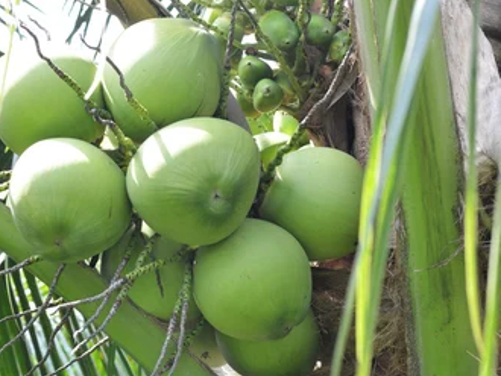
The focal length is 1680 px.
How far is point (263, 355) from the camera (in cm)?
253.3
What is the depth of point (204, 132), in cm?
238.1
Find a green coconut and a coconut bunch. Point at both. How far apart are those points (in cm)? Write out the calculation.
Green coconut: at (195, 179), depth: about 232.8 cm
Coconut bunch: at (175, 194), depth: about 233.0 cm
Offset across the image: about 3.5 cm
Depth offset = 233.0 - 232.8 = 0.2 cm
Distance = sqrt(offset across the image^2 + depth offset^2) = sqrt(3.5^2 + 0.2^2) = 3.5 cm
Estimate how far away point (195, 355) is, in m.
2.578
